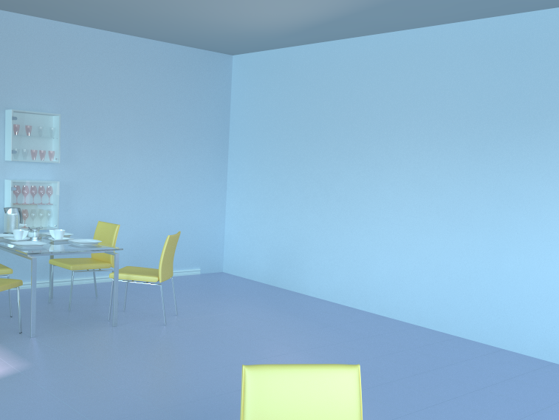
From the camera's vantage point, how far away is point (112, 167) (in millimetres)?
6626

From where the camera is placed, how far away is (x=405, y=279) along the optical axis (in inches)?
220

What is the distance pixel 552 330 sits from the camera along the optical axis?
459cm

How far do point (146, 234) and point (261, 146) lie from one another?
1.55 metres

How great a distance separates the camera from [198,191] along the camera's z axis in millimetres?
7370

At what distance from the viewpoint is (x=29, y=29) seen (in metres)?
5.96

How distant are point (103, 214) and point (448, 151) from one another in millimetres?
3431

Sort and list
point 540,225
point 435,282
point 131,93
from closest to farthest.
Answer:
1. point 540,225
2. point 435,282
3. point 131,93

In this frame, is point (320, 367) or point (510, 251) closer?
point (320, 367)

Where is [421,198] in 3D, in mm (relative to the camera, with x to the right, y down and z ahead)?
(1178, -94, 5479)

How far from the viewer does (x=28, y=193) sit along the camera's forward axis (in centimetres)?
590

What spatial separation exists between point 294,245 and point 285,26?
2.15m

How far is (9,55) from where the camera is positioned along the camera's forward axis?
586 centimetres

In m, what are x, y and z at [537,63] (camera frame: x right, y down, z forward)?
(1.88, -1.07, 4.86)

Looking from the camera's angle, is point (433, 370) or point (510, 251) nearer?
point (433, 370)

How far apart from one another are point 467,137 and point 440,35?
3.09 feet

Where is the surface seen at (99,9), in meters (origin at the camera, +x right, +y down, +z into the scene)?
(-1.52, -1.69, 5.56)

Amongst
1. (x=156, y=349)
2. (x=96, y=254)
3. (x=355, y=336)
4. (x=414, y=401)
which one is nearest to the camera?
(x=414, y=401)

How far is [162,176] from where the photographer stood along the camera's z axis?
7031mm

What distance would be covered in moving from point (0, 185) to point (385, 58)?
11.9 ft

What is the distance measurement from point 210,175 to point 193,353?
11.3ft

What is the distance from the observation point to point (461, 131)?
5.24 m

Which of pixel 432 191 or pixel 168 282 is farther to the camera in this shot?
pixel 168 282
